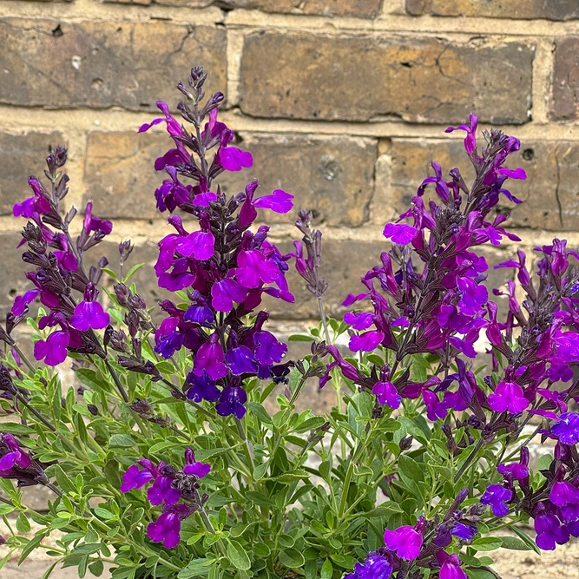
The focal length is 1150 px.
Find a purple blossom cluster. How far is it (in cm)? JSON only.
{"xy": [215, 258], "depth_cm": 56.3}
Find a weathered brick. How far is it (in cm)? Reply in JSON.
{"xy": [383, 78], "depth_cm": 92.1}
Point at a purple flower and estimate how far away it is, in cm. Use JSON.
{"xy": [263, 203], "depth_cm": 57.0}
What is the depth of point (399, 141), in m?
0.931
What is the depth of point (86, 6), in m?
0.898
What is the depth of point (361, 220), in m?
0.939
